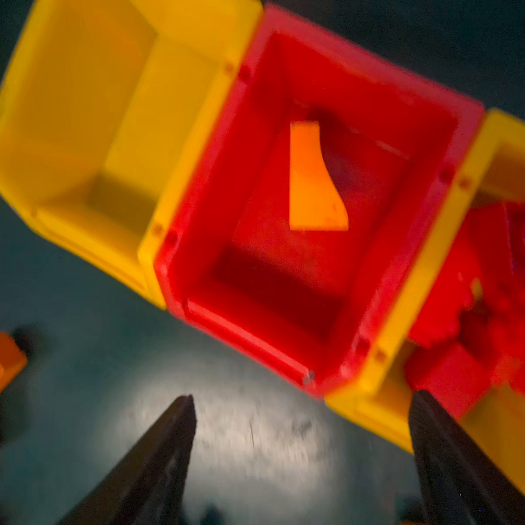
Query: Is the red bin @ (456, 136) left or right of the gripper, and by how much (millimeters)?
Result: right 80 mm
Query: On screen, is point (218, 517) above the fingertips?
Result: no
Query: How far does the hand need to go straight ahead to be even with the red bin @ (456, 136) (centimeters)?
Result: 8.3 cm
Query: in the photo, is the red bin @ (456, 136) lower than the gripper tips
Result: no
